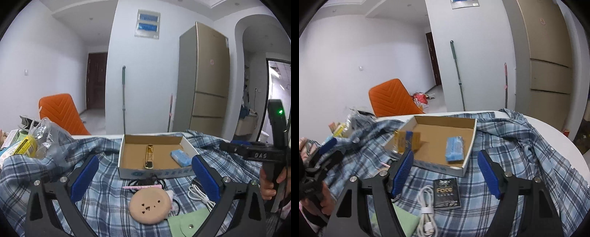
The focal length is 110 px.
Q: Please estimate how far the spot at (123, 126) lies from the spot at (87, 146). (Unit: centimeters) Return JSON.
A: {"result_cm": 122.8}
Q: Depth-wise, the spot at (117, 184) or the spot at (123, 126): which comes first? Return JSON.
A: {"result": "spot at (117, 184)"}
Q: Is distance camera to the spot at (101, 200) smaller than 42 centimeters? Return JSON.
A: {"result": true}
Q: How far would I have to move to get from the spot at (101, 200) to the spot at (117, 184) in a straight line, in centimeters? Return JSON.
A: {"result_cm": 6.8}
Q: What's the range from the camera to the spot at (87, 146), in centimeters? Return JSON.
A: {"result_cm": 29.0}
Q: Can you tell if the spot at (86, 138) is closer to the camera than the spot at (87, 85)? Return JSON.
A: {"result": true}
Q: Tell me how far into the scene the spot at (96, 189) sits, measured from the camera. (Unit: centimeters) Return JSON.
A: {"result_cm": 20.8}
